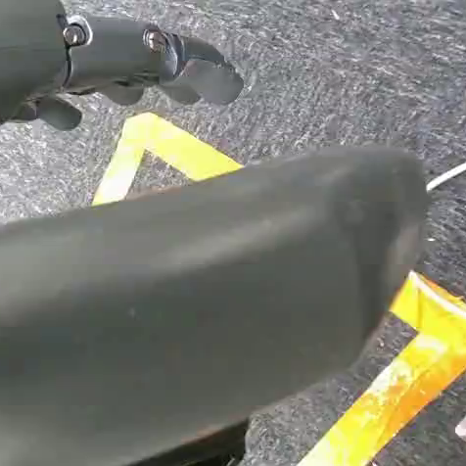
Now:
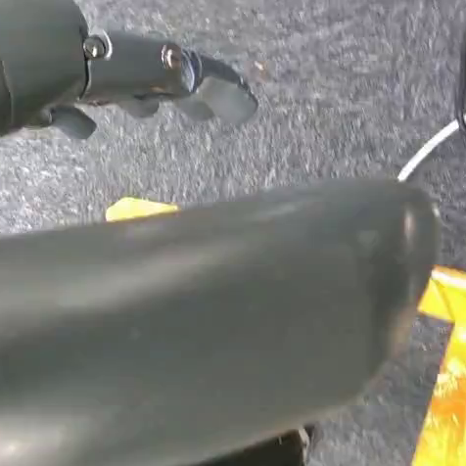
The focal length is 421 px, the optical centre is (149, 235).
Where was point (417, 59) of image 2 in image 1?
out of view
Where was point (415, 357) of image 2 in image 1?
[370, 350]
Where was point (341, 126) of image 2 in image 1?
[394, 112]
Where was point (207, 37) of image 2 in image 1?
out of view
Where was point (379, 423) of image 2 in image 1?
[315, 391]
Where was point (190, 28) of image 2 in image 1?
out of view
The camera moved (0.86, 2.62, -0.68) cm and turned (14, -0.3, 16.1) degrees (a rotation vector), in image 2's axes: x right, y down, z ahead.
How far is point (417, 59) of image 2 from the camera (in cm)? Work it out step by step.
Same point in image 1: out of view, so can't triangulate
Depth by eye ≈ 31.8 cm
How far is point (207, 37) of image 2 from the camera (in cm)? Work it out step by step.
Same point in image 1: out of view, so can't triangulate
Depth by eye ≈ 40.1 cm
